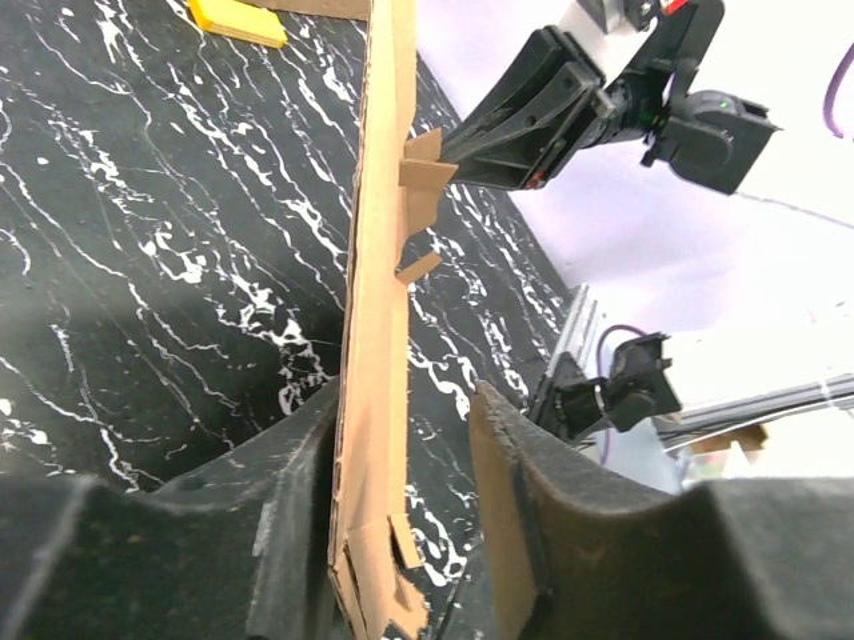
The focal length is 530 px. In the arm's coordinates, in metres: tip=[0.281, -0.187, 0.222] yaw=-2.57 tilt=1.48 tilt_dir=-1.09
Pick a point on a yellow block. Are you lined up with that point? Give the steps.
Yellow block: pixel (232, 19)
Where the gripper would land if lowered straight down: (123, 507)
Gap right in the image ≈ -0.041 m (measured in the arm's xy plane; from this camera angle, the point appears right of the landing spot)
Gap up in the image ≈ 0.400 m
Image right, in the arm's axes = (cos(yaw), sin(yaw)) = (cos(-2.57), sin(-2.57)) = (-0.841, -0.541)
Image up, in the arm's axes = (-sin(yaw), cos(yaw)) = (0.541, -0.841)
Move = gap right × image right + gap up × image up = -0.041 × (-0.841, -0.541) + 0.400 × (0.541, -0.841) = (0.251, -0.314) m
Target = tip + move = (0.281, -0.187) + (0.251, -0.314) = (0.532, -0.501) m
Distance to move = √(0.251² + (-0.314)²) = 0.402 m
Lined up (within 0.02 m)? 0.402 ≥ 0.02, so no
